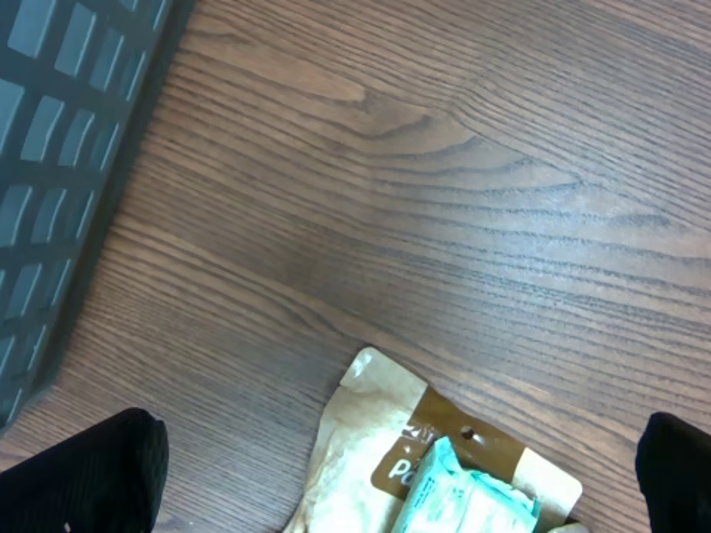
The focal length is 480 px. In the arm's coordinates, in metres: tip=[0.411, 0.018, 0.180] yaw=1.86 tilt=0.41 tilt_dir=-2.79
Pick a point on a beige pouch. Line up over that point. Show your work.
Beige pouch: pixel (390, 415)
Where the gripper would land: (397, 311)
Gap right in the picture ≈ -0.003 m
Gap up in the picture ≈ -0.055 m
Picture right, in the arm's axes = (cos(yaw), sin(yaw)) = (cos(1.86), sin(1.86)) = (-0.285, 0.958)
Picture up, in the arm's axes = (-sin(yaw), cos(yaw)) = (-0.958, -0.285)
Move = gap right · picture right + gap up · picture up = -0.003 · (-0.285, 0.958) + (-0.055) · (-0.958, -0.285) = (0.054, 0.013) m
Goal = tip + move = (0.411, 0.018) + (0.054, 0.013) = (0.465, 0.031) m
Length of the move = √(0.054² + 0.013²) = 0.056 m
Lined up to begin with (within 0.02 m)? 0.056 ≥ 0.02, so no
